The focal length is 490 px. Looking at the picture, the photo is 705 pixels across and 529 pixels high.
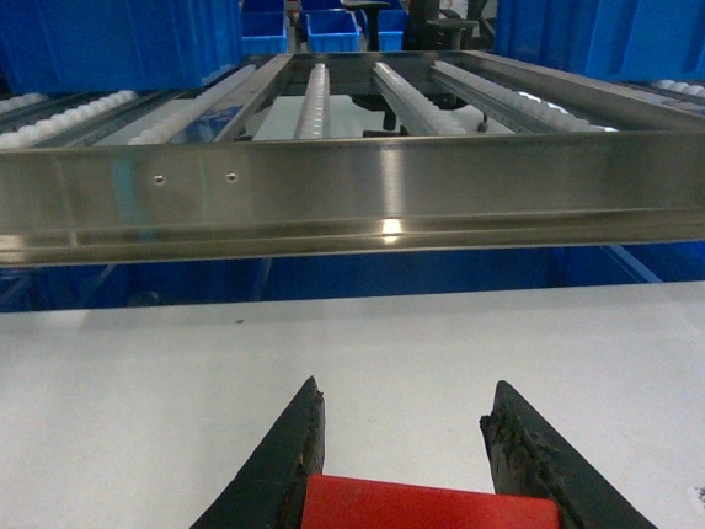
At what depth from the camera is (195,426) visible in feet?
1.276

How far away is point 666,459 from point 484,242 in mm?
219

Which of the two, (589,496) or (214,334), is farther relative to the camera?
(214,334)

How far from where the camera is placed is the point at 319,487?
7.8cm

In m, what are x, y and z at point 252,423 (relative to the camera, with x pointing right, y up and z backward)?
(-0.079, -0.127, -0.389)

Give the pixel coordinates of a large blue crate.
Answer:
(107, 30)

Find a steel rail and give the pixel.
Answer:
(352, 201)

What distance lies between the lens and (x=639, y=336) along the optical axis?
0.466 meters

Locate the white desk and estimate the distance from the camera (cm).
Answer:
(144, 399), 41.3 cm

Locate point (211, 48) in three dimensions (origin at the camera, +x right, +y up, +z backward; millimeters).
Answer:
(-245, 375, -872)

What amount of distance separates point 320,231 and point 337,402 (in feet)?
0.480

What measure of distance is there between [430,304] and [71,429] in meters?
0.338

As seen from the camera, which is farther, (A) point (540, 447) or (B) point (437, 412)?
(B) point (437, 412)

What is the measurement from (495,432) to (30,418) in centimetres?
43.6

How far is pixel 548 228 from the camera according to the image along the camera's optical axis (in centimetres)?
44.0

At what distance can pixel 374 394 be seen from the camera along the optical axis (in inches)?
16.18

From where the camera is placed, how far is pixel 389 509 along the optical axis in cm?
6.4

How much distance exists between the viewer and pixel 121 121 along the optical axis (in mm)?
614

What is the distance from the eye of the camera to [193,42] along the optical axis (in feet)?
2.711

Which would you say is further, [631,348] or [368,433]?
[631,348]
